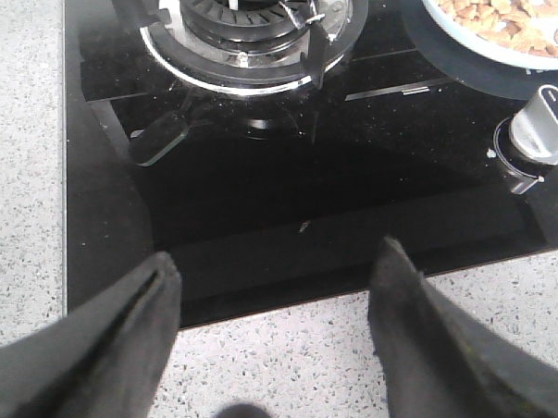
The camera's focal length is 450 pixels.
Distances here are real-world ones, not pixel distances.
distance from the point at (422, 374) to the point at (105, 30) is roughly 0.362 metres
The z-distance from the camera to the point at (302, 398) is 0.253 metres.
The point at (471, 229) appears at a camera distance of 0.292 metres.
Relative to the camera, the point at (422, 374) sits at a depth of 0.089 metres.
In camera coordinates, the point at (516, 354) has a depth of 0.074 metres.
From the point at (400, 272) to the point at (471, 229) it is 0.211 metres.
The point at (105, 30) has a depth from the camera of 0.360 metres.
